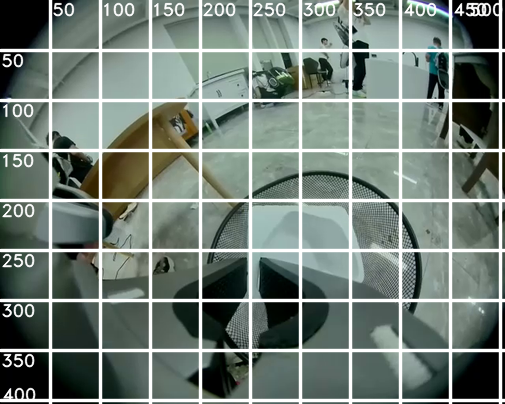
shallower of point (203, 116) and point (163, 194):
Point (163, 194)
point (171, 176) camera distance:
1143 mm
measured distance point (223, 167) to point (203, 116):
1758 mm
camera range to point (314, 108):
1070 mm
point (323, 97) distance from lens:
1361 mm
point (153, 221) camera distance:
734 mm
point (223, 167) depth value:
828 mm
